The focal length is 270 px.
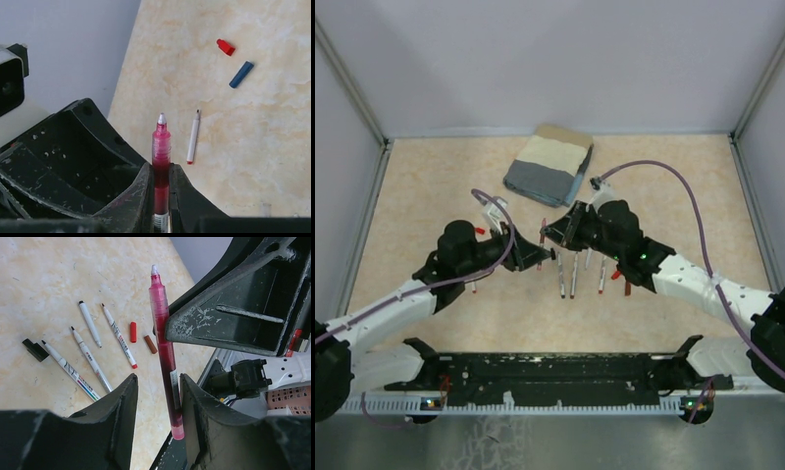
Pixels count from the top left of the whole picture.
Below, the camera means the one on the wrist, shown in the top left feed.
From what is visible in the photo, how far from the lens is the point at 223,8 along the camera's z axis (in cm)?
43.6

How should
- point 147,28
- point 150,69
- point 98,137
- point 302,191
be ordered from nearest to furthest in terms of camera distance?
point 98,137 < point 302,191 < point 150,69 < point 147,28

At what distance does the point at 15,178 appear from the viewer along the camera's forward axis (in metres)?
0.156

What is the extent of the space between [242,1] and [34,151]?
0.363m

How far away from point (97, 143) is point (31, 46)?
1.743 feet

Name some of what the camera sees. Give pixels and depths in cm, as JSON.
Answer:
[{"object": "translucent red pen", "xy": [161, 166], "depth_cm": 13.8}, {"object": "blue cap", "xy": [241, 74], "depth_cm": 37.1}]

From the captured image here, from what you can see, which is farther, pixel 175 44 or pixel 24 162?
pixel 175 44

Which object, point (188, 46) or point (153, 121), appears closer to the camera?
point (188, 46)

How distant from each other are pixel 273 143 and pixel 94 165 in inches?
8.73

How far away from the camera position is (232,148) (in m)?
0.370

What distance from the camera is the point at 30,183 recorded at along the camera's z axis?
158 millimetres

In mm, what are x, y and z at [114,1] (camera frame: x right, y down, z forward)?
(-101, -287, 703)

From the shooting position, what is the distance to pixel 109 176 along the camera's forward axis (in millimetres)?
206

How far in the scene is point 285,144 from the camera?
310 mm

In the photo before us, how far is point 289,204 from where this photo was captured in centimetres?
29.1

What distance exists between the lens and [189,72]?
0.475m

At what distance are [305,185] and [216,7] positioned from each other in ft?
1.009

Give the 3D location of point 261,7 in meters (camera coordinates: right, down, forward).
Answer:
(0.146, -0.149, 0.375)
